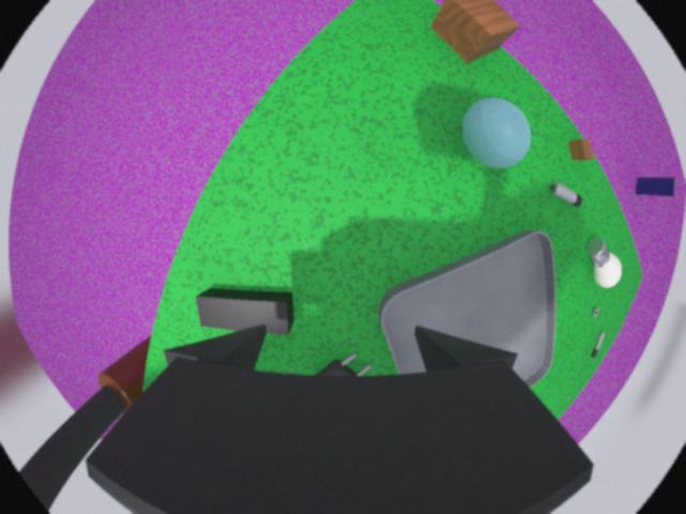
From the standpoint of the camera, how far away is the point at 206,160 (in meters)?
0.947

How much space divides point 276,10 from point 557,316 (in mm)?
1652

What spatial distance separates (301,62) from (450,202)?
0.177 metres

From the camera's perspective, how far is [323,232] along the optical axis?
18.7 centimetres

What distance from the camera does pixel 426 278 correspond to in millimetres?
182

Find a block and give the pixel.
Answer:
(245, 310)

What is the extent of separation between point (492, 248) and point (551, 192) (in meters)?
0.101

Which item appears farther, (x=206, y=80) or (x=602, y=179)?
(x=206, y=80)

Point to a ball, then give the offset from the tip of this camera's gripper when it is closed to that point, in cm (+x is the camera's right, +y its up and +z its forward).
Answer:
[496,133], offset (10.5, 13.0, -2.1)

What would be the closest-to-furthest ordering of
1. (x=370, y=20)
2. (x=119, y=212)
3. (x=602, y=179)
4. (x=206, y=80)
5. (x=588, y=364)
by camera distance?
(x=370, y=20)
(x=602, y=179)
(x=588, y=364)
(x=206, y=80)
(x=119, y=212)

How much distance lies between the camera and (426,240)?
188 mm

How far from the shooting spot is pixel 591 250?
172mm

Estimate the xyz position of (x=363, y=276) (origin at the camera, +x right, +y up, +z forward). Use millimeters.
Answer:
(17, -16, 194)

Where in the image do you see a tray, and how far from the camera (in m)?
(481, 304), 0.196 m

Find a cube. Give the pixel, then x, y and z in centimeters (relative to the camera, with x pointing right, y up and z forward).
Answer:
(472,28), at (10.7, 19.0, 11.5)

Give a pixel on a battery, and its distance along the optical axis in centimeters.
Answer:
[565,194], 16.6 centimeters

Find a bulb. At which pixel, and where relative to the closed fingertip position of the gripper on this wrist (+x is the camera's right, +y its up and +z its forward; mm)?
(604, 263), offset (303, 38, 16)

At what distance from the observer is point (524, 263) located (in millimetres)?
189

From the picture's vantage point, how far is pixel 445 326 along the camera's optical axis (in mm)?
199

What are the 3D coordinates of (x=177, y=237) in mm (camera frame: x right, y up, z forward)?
(-827, 99, 1011)

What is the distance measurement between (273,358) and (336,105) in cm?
22.8

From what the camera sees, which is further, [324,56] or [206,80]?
[206,80]

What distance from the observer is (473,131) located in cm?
13.9
